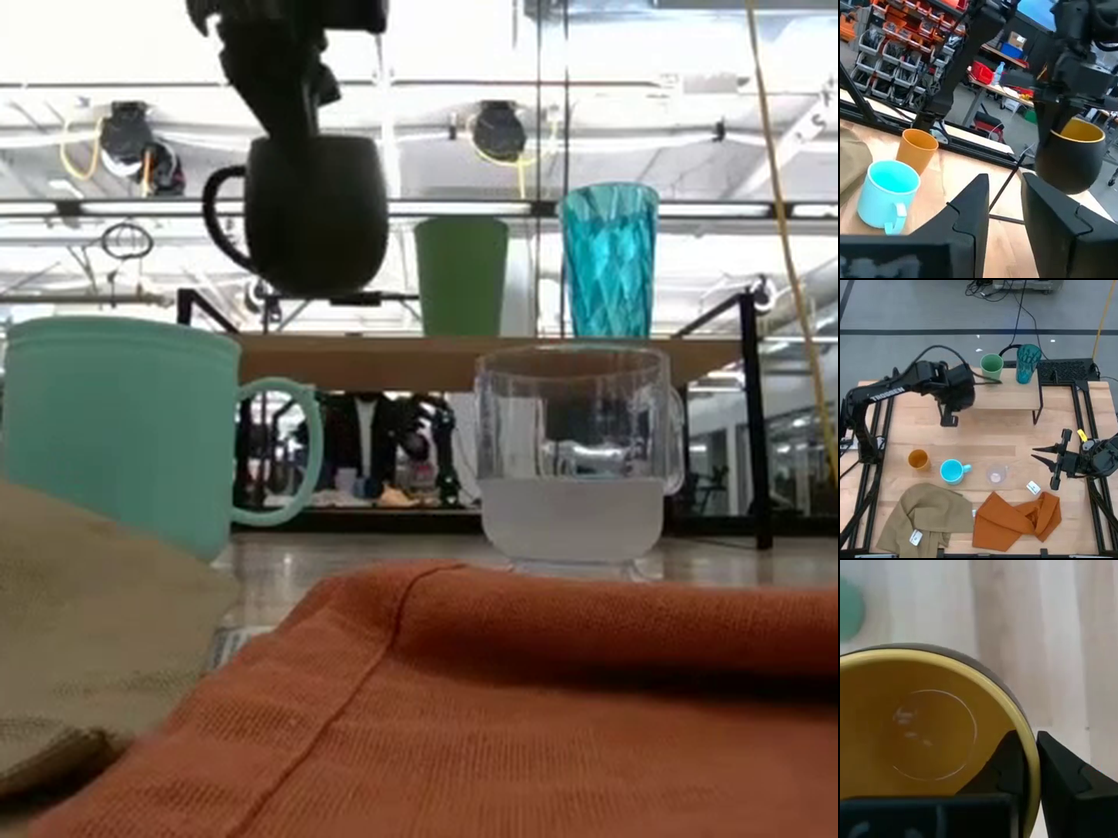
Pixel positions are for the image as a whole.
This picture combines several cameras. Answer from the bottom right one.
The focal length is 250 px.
[request] From where this photo was taken, how far away is the spot at <1069, 657>? I need it in centimetres. Answer in JSON.
[reply] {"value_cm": 32.4}
[request] At what distance from the camera does the black mug located at <892, 738> appear? I need it in centimetres. Answer in JSON.
[reply] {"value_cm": 14.4}
[request] I'd like the distance from the camera to the spot at <896, 713>. I need it in centimetres. Answer in JSON.
[reply] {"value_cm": 14.3}
[request] Give an estimate of the distance between the spot at <955, 717> and the black mug located at <892, 738>. I need it in centimetres. Answer in JSON.
[reply] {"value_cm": 3.6}
[request] For the log: distance between the spot at <1069, 657> and the spot at <949, 642>? I need it in centimetres. Answer in JSON.
[reply] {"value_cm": 17.2}
[request] When you look at this photo, can you tell me which of the two, the spot at <949, 642> or the spot at <967, 722>, is positioned farther away from the camera that took it? Answer in JSON.
[reply] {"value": "spot at <949, 642>"}
